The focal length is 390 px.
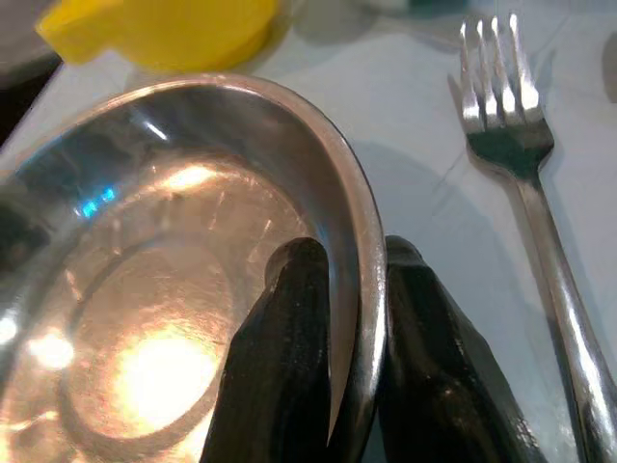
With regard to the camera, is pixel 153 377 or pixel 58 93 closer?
pixel 153 377

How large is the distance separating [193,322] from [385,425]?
0.269 ft

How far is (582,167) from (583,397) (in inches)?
2.61

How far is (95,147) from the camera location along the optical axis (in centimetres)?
15.6

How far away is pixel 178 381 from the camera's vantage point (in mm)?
120

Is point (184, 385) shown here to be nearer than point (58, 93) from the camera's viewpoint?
Yes

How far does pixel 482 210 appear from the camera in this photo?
0.121 metres

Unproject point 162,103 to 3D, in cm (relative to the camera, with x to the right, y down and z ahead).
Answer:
(-5.4, -4.6, 14.3)

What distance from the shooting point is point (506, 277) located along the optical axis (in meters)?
0.108

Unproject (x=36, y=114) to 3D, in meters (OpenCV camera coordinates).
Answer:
(-0.204, -0.086, 0.289)

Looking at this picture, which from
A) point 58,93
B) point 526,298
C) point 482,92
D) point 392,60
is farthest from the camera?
point 58,93

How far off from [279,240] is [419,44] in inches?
4.29

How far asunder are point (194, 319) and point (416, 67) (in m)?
0.133

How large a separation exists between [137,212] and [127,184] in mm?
13

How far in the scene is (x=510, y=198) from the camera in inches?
4.72

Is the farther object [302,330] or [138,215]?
[138,215]

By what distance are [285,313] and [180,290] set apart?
0.081 meters

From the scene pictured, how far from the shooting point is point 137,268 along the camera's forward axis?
0.147 meters

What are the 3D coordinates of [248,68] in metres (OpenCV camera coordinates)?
(-0.033, -0.087, 0.209)

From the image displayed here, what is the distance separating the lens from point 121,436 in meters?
0.119

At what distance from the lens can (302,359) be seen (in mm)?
61

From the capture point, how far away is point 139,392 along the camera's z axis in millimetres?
123

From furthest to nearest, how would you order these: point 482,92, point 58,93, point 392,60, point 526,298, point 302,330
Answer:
point 58,93, point 392,60, point 482,92, point 526,298, point 302,330
